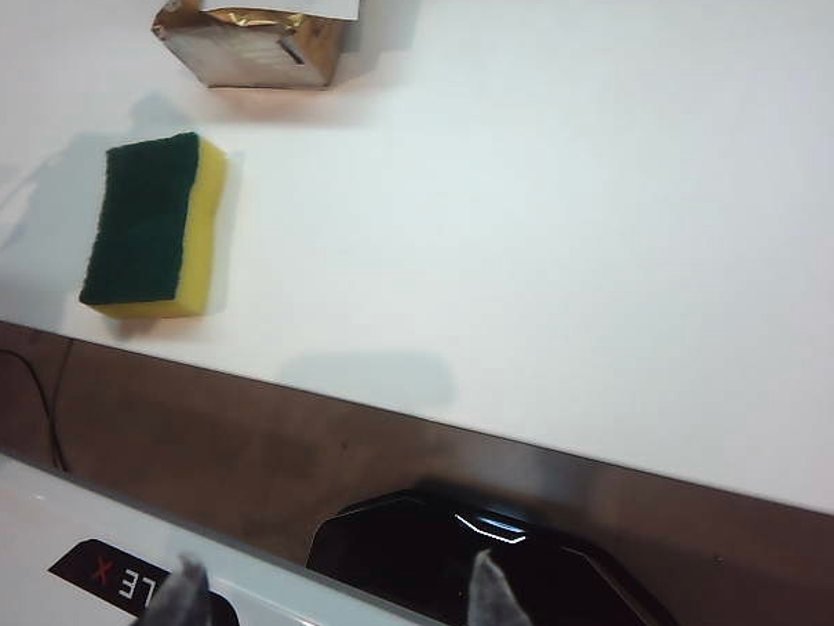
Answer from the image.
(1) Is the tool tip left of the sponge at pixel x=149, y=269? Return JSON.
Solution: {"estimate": false}
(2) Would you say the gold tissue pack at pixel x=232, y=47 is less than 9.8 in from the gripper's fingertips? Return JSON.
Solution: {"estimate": false}
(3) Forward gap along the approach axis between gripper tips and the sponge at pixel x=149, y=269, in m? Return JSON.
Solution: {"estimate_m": 0.253}
